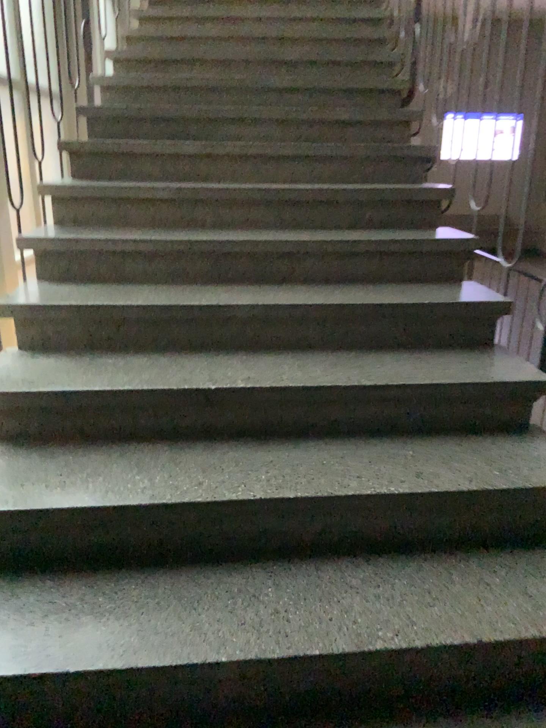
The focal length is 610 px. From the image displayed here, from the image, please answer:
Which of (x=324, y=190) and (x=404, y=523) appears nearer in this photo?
(x=404, y=523)

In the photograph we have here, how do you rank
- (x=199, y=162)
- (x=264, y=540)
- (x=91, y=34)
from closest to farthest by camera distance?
1. (x=264, y=540)
2. (x=199, y=162)
3. (x=91, y=34)

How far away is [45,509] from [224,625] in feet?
1.60

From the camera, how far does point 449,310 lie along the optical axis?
1947 mm

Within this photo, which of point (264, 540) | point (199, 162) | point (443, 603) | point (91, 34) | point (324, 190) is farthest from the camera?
point (91, 34)

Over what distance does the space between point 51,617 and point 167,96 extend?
2740 mm

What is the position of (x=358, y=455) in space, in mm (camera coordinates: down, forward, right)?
(263, 1610, 230)

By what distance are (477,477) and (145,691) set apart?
897 millimetres

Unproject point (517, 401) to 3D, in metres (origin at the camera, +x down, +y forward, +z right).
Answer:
(0.13, 1.75, 0.71)

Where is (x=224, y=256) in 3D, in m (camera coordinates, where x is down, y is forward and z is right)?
(-0.36, 2.15, -0.17)

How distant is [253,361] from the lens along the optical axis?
1.83 metres

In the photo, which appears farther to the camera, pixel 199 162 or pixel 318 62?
pixel 318 62

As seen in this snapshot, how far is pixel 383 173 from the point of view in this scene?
2.64m

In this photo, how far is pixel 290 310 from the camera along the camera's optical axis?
6.32ft

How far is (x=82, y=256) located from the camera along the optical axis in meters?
2.12

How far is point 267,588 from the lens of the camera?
4.37 ft

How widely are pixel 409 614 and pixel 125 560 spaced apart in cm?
65

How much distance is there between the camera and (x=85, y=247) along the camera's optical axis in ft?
6.95

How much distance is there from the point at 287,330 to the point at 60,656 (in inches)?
44.4

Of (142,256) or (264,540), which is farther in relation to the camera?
(142,256)

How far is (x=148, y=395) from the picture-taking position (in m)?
1.65

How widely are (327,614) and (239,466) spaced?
43 centimetres

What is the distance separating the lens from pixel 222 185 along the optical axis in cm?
249
